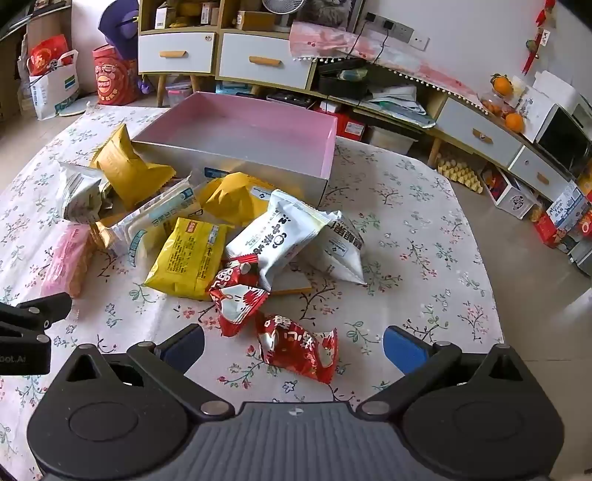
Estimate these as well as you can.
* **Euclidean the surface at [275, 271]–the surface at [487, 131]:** 1222 millimetres.
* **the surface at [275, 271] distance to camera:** 222 millimetres.
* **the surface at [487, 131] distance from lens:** 889 millimetres.
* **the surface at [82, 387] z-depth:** 50 millimetres.
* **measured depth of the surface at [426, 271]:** 300 millimetres.
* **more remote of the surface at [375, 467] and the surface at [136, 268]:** The surface at [136, 268].
